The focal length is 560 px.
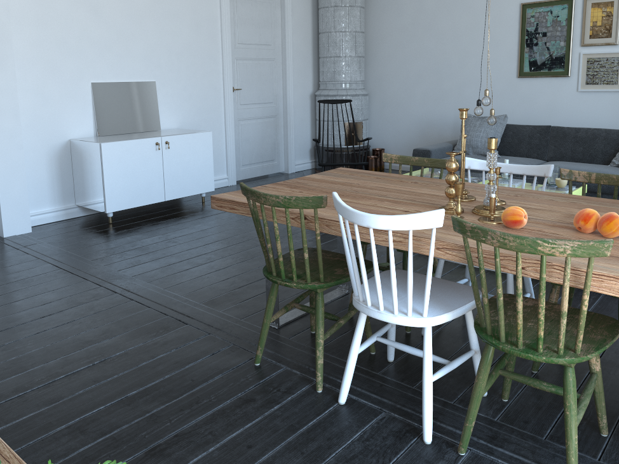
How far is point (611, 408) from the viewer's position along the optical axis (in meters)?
2.22

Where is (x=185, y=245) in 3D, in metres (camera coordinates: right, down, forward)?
(-0.95, 0.10, 4.33)

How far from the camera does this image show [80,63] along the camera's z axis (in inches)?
197

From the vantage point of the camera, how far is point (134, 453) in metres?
2.03

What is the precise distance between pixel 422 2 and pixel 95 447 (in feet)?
20.5

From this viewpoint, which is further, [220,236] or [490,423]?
[220,236]

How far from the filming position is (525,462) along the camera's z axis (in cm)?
194

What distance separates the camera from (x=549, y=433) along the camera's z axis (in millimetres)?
2098

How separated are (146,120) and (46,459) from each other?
13.5 feet

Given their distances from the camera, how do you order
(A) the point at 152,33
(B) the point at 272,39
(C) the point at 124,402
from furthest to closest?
1. (B) the point at 272,39
2. (A) the point at 152,33
3. (C) the point at 124,402

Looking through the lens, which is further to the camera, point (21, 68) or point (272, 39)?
point (272, 39)

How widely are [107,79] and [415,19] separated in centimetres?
383

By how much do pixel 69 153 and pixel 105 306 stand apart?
2.40m

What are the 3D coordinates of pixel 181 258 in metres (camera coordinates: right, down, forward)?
(-0.91, 0.18, 4.05)

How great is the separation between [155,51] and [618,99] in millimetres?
4747

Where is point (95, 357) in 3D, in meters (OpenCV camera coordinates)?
(-0.99, 0.57, 2.67)

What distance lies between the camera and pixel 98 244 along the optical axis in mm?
4399

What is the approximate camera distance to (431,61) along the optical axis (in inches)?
268

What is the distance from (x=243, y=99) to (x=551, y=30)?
355cm

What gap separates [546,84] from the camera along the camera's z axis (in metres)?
5.99

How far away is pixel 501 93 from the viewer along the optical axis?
20.8 feet

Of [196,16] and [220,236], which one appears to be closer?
[220,236]

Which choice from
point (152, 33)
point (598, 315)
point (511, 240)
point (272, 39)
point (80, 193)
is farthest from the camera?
point (272, 39)
